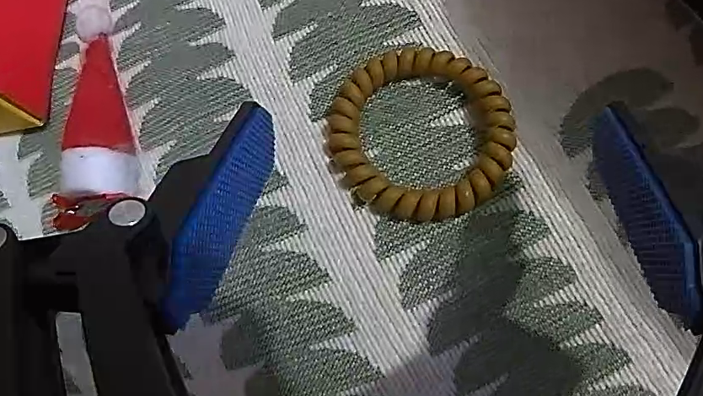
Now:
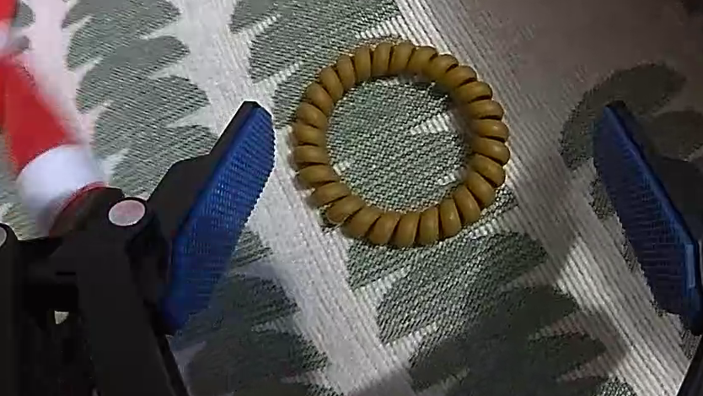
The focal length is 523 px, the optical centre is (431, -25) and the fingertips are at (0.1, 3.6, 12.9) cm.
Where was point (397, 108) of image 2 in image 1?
[420, 104]
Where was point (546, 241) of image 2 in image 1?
[548, 218]
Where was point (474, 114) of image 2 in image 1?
[486, 108]
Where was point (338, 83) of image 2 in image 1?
[369, 81]
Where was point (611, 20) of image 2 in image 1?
[605, 31]
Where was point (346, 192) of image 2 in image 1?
[375, 174]
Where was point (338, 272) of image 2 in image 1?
[366, 244]
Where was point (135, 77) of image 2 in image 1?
[183, 77]
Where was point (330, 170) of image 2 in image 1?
[362, 155]
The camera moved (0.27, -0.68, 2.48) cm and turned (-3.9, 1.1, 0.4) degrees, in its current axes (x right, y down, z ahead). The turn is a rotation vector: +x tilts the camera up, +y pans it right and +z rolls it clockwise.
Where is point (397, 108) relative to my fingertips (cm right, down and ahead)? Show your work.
Match in image 1: (420, 104)
Lens distortion: small
Corrected for the turn = (420, 104) rotated by (3.9, -1.1, -0.4) degrees = (411, 67)
Parallax in y = 67 − 108 = -41 px
Pixels from centre = 67 − (-25) = 92 px
Depth = (focal length × move down − pixels from centre × move ahead) ÷ parallax = (523 × (-0.68) − 92 × 2.48) ÷ (-41) = (-355.64 − 228.16) ÷ (-41) = -583.8 ÷ (-41) = 14.2 cm
Right of the camera = (x − centre x) × depth ÷ focal length = (397 − 431) × 14.2 ÷ 523 = -0.9 cm
Down from the camera = (y − centre y) × depth ÷ focal length = (108 − (-25)) × 14.2 ÷ 523 = 3.6 cm
From the fingertips = (right, down, depth) − fingertips = (-0.9, 3.6, 14.2) − (0.1, 3.6, 12.9) = (-1.0, 0.0, 1.3) cm
Between the fingers? maybe
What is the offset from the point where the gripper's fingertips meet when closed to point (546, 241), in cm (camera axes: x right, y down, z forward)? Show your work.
Match in image 1: (548, 218)
Lens distortion: large, but it has little effect on this depth
Corrected for the turn = (548, 218) rotated by (3.9, -1.1, -0.4) degrees = (536, 174)
Parallax in y = 174 − 241 = -67 px
Pixels from centre = 174 − (-25) = 199 px
Depth = (focal length × move down − pixels from centre × move ahead) ÷ parallax = (523 × (-0.68) − 199 × 2.48) ÷ (-67) = (-355.64 − 493.52) ÷ (-67) = -849.16 ÷ (-67) = 12.7 cm
Right of the camera ≈ 3.1 cm
Down from the camera ≈ 7.3 cm
From the fingertips = (right, down, depth) − fingertips = (3.1, 7.3, 12.7) − (0.1, 3.6, 12.9) = (3.0, 3.7, -0.2) cm
Between the fingers? no
